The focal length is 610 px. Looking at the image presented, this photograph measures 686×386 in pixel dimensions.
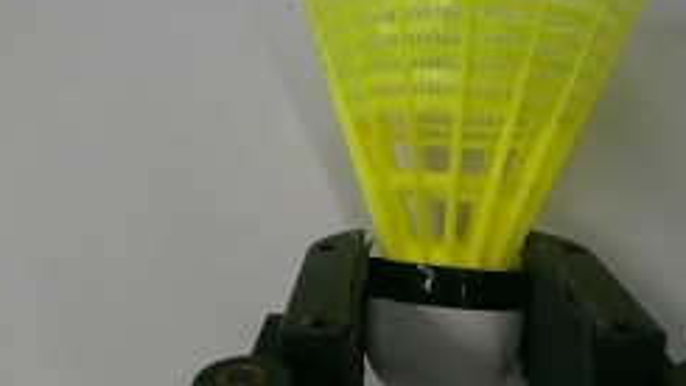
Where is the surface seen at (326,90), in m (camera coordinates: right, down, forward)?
(-0.003, -0.022, 0.137)

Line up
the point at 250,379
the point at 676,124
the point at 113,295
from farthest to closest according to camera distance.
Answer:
the point at 113,295
the point at 676,124
the point at 250,379

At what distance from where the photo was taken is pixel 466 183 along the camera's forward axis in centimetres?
8.3

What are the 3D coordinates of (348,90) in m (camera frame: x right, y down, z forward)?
(0.001, -0.014, 0.087)

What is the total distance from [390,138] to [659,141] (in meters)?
0.058

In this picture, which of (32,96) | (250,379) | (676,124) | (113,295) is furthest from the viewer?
(32,96)

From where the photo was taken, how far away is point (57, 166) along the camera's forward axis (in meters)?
0.155

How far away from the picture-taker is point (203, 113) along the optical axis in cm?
14.6

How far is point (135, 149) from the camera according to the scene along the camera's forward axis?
149 millimetres

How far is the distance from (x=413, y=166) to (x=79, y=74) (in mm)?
113

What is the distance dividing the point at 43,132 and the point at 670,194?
0.146 meters

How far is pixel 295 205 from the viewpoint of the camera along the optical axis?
12.9cm

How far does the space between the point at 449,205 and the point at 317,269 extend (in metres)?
0.020

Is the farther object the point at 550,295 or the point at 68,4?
the point at 68,4

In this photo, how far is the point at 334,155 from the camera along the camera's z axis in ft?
0.429

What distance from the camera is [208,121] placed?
14.4cm

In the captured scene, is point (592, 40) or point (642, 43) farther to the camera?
point (642, 43)

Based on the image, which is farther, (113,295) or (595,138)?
(113,295)

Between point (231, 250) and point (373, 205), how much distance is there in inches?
2.05

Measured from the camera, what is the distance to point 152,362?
127 mm

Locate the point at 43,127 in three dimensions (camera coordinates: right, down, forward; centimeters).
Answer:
(-7.6, -1.6, 16.1)

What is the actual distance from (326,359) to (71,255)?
0.097 meters

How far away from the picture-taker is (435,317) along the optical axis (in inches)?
3.21
